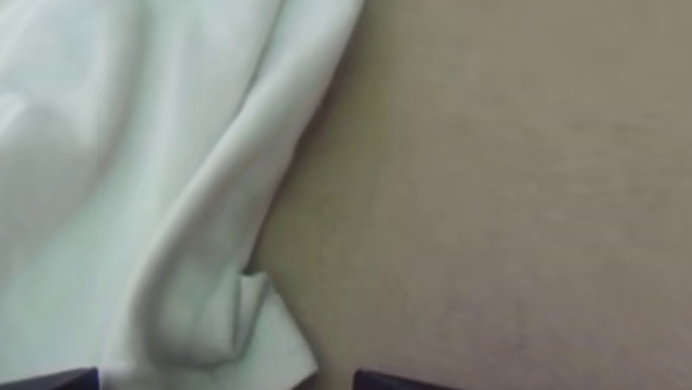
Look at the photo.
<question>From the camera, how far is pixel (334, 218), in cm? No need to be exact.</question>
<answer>The depth is 15 centimeters.</answer>
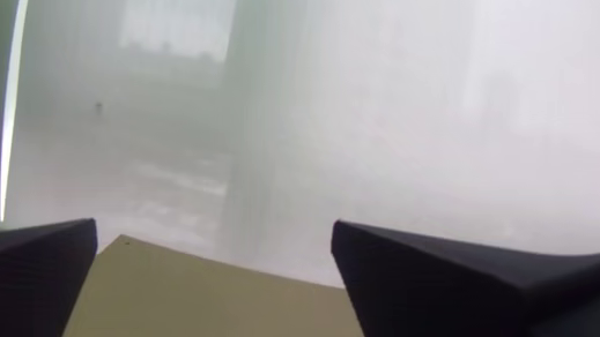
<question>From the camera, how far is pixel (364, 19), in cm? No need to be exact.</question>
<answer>The depth is 66 centimeters.</answer>
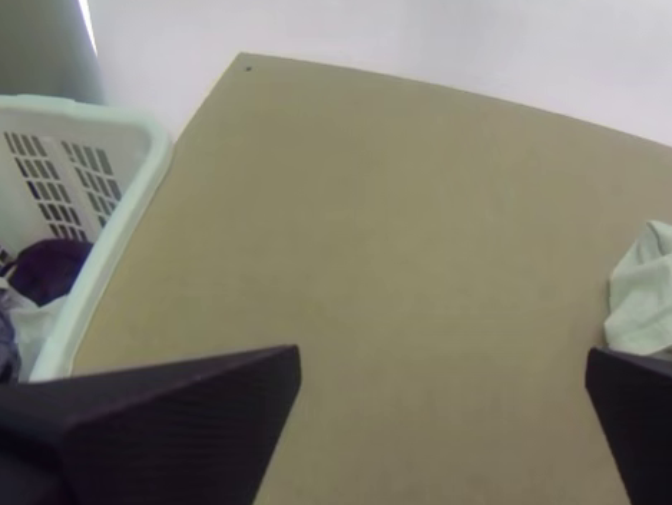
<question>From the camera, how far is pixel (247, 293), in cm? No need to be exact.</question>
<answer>The depth is 34 centimeters.</answer>
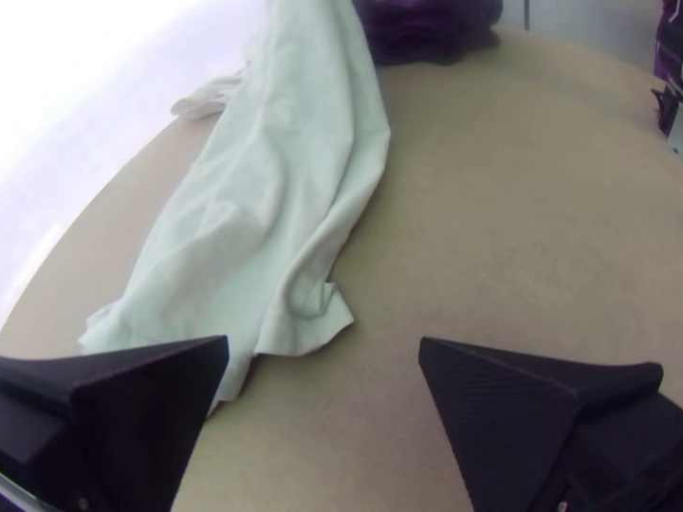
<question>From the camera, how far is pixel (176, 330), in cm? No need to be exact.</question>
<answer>The depth is 17 centimeters.</answer>
